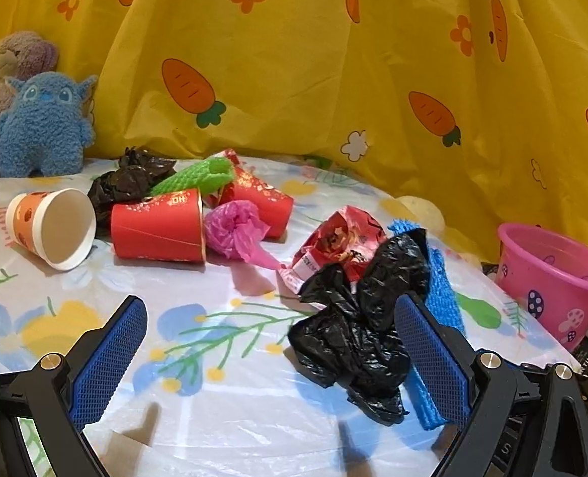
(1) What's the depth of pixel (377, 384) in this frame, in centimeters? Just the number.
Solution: 17.2
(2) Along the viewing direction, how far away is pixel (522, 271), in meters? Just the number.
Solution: 0.314
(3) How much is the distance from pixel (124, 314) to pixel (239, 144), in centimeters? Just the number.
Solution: 53.1
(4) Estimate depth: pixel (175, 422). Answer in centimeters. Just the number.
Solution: 13.4
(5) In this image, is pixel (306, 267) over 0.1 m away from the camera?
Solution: yes
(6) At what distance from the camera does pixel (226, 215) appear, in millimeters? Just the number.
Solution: 278
